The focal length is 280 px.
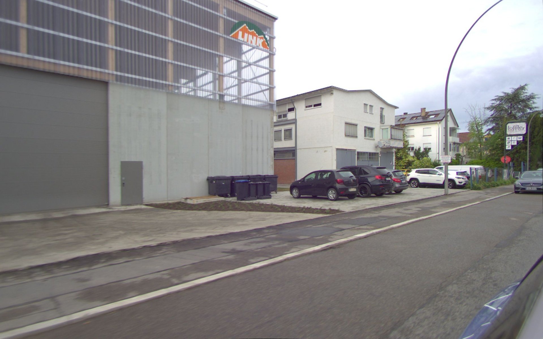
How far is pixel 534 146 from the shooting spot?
3771 cm

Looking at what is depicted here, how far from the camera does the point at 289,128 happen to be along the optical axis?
33.2m

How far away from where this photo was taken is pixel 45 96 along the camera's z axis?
1249 centimetres

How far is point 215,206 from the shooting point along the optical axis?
12.9 metres

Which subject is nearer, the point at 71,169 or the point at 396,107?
the point at 71,169

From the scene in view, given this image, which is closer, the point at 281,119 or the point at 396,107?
the point at 281,119

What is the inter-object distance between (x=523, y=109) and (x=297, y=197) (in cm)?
4666

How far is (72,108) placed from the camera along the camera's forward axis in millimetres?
13112

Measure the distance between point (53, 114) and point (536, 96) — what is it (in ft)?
196

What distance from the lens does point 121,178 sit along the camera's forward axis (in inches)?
558

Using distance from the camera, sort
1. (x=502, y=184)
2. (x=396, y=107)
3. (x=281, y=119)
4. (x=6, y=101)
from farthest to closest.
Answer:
1. (x=396, y=107)
2. (x=281, y=119)
3. (x=502, y=184)
4. (x=6, y=101)

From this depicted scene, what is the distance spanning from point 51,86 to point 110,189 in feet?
16.6

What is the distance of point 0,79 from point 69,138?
3171 mm

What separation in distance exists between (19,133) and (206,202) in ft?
28.0

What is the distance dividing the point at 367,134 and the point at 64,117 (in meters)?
29.2

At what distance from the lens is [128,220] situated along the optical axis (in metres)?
10.2

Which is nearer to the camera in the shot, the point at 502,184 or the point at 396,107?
the point at 502,184

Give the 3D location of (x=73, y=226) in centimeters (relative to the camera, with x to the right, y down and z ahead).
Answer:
(-649, 192, 937)

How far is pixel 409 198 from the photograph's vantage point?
1358cm

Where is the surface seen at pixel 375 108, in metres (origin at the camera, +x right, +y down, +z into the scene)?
(12.87, -6.69, 33.70)

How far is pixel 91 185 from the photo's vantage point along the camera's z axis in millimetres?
13607

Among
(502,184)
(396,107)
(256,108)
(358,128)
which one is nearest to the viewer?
(256,108)

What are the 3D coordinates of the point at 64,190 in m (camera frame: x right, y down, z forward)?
(-9.38, 1.09, 12.91)
